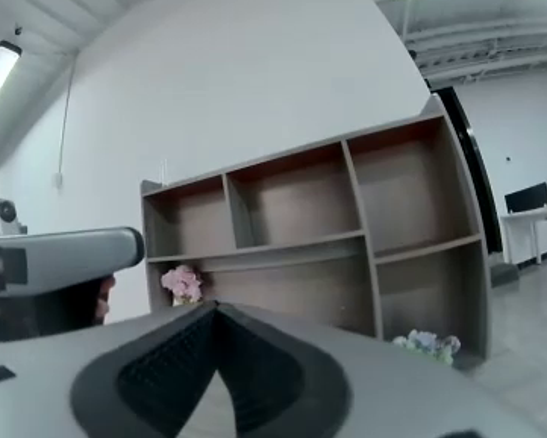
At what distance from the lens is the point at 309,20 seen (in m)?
0.697

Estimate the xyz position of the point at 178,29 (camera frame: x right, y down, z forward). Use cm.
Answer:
(-44.2, -96.8, 87.1)

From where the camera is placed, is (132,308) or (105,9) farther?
(105,9)

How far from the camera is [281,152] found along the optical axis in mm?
550

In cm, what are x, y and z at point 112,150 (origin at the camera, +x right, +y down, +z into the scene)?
(-78.8, -33.5, 92.7)

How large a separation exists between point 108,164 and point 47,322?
3.682 ft

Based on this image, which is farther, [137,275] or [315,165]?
[137,275]

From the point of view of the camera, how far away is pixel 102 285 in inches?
4.71

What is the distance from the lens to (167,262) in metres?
0.709

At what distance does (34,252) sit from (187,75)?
1022 mm

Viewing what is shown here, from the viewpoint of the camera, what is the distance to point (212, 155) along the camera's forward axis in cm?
76.9

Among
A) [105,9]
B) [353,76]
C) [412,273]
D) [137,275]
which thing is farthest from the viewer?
[105,9]

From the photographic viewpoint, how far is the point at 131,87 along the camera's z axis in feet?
3.045

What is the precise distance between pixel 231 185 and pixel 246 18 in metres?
0.775

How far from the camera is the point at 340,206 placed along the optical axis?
0.636 m

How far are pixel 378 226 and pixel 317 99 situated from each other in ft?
1.387

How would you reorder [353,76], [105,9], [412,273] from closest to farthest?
[412,273], [353,76], [105,9]

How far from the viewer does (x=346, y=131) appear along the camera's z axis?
25.85 inches

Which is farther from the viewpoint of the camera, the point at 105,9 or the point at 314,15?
the point at 105,9

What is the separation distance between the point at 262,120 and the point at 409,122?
44.3 cm

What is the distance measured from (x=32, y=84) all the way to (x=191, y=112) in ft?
7.341

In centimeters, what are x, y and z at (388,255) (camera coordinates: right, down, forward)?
(24.8, 7.9, 48.9)

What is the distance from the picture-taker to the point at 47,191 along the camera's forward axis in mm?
1119
